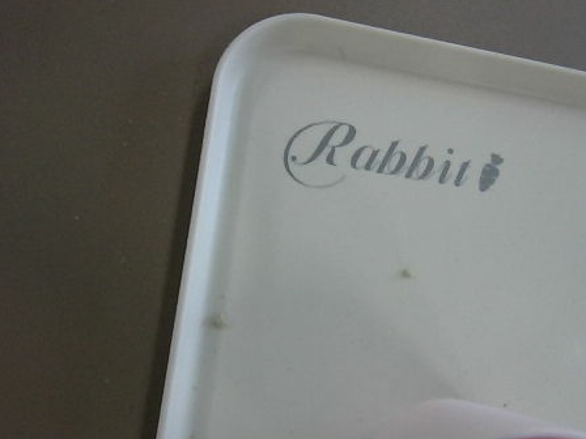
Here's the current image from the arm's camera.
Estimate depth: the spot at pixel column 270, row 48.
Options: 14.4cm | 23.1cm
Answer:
23.1cm
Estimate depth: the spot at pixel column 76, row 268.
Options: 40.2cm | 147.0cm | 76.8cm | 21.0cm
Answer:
21.0cm
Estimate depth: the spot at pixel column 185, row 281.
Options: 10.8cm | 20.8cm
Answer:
20.8cm
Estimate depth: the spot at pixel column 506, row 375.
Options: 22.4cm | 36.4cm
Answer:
22.4cm
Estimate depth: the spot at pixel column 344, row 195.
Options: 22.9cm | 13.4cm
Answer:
22.9cm
